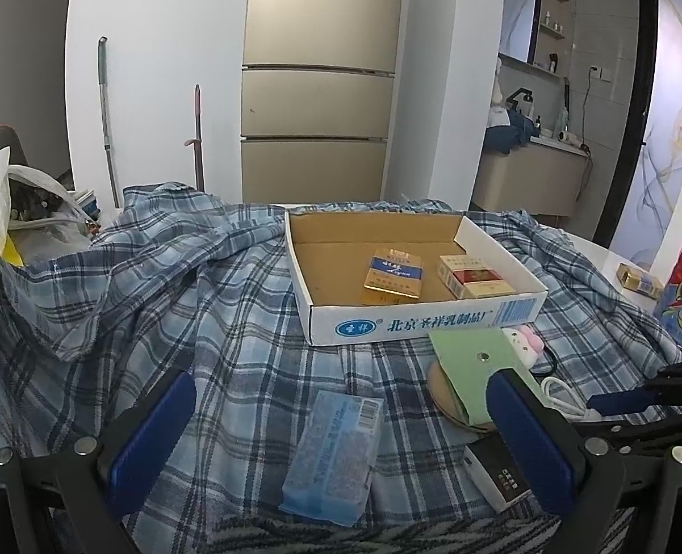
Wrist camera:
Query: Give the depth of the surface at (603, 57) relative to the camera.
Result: 53.9 in
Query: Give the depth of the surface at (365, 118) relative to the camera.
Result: 45.0 in
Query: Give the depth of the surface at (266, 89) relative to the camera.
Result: 39.7 in
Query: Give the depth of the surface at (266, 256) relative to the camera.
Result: 15.3 in
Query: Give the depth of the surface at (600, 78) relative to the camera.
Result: 57.0 in
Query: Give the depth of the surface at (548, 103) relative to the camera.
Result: 69.4 in
